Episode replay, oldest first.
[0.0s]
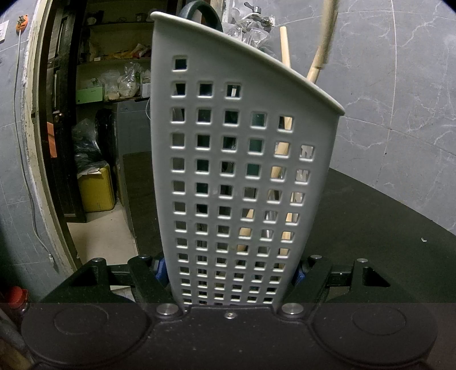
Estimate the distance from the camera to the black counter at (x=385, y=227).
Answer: 10.2 inches
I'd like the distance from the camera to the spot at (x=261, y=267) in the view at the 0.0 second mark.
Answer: 3.9 inches
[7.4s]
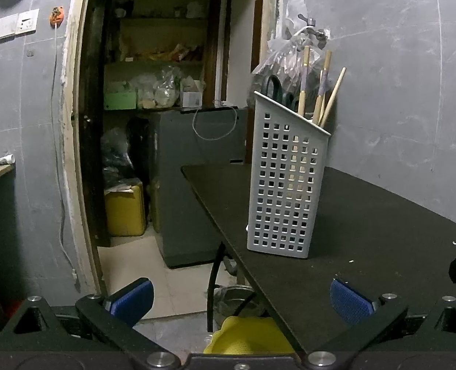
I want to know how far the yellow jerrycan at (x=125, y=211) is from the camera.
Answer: 69.0 inches
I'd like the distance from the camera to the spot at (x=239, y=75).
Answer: 66.2 inches
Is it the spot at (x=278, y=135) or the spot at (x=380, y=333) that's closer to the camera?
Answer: the spot at (x=380, y=333)
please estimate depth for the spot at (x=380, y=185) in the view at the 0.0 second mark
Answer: 16.0 inches
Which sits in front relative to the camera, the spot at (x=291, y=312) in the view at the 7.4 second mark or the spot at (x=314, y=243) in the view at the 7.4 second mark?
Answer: the spot at (x=291, y=312) in the view at the 7.4 second mark
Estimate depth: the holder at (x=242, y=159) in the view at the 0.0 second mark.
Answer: 3.0 inches
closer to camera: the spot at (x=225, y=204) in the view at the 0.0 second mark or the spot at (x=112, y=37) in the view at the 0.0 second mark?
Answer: the spot at (x=225, y=204) in the view at the 0.0 second mark
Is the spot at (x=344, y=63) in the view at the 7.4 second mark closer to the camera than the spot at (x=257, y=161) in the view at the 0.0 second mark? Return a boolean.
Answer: false
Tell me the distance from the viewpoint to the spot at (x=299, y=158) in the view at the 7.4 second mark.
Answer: 10.4 inches
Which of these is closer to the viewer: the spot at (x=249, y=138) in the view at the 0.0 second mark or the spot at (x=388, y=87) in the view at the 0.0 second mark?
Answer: the spot at (x=249, y=138) in the view at the 0.0 second mark
